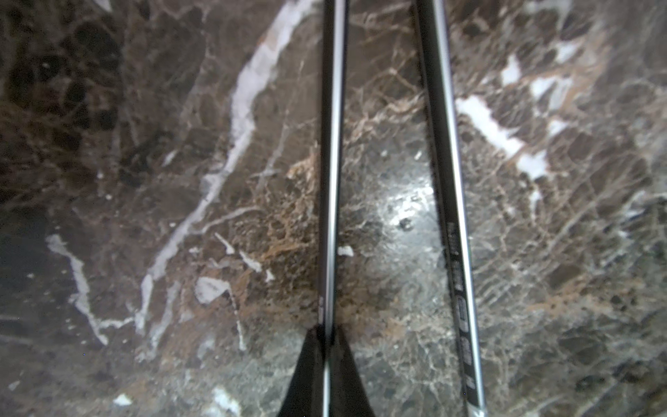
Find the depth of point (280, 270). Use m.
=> 0.084 m
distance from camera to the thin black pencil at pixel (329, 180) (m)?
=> 0.074 m
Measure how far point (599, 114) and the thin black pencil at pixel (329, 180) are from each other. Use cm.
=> 8.3 cm
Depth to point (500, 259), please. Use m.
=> 0.083 m
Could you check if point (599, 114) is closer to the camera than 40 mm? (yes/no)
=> no
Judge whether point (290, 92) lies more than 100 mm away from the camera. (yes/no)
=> no
